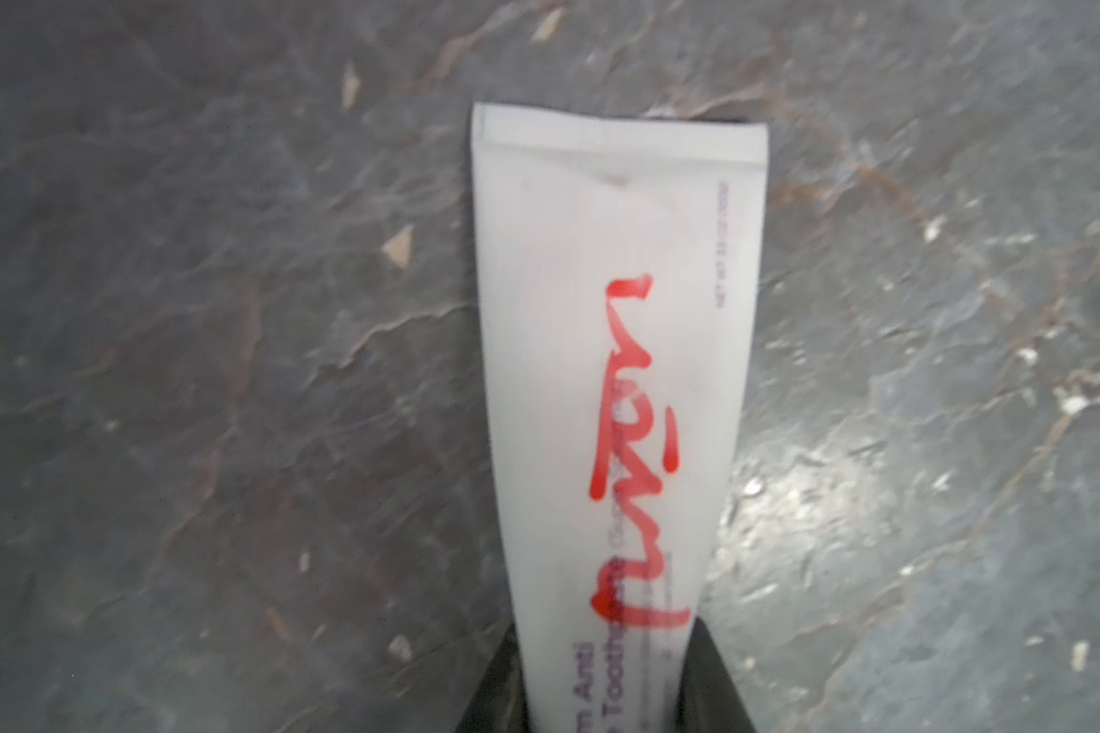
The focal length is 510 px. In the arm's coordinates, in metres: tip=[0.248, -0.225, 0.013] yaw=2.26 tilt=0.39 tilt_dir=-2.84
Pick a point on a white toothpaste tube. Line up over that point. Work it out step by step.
White toothpaste tube: pixel (618, 212)
Where the gripper would land: (598, 662)
Error right in the picture ≈ 0.003 m
Error up in the picture ≈ 0.076 m
Picture right, in the arm's axes = (cos(yaw), sin(yaw)) = (cos(2.26), sin(2.26)) = (-0.636, 0.772)
Picture up, in the arm's axes = (-sin(yaw), cos(yaw)) = (-0.772, -0.636)
Move = error right × picture right + error up × picture up = 0.003 × (-0.636, 0.772) + 0.076 × (-0.772, -0.636) = (-0.061, -0.046) m
Target = tip + move = (0.248, -0.225) + (-0.061, -0.046) = (0.187, -0.271) m
Length of the move = √((-0.061)² + (-0.046)²) = 0.076 m
Already lined up (within 0.02 m)? 0.076 ≥ 0.02, so no
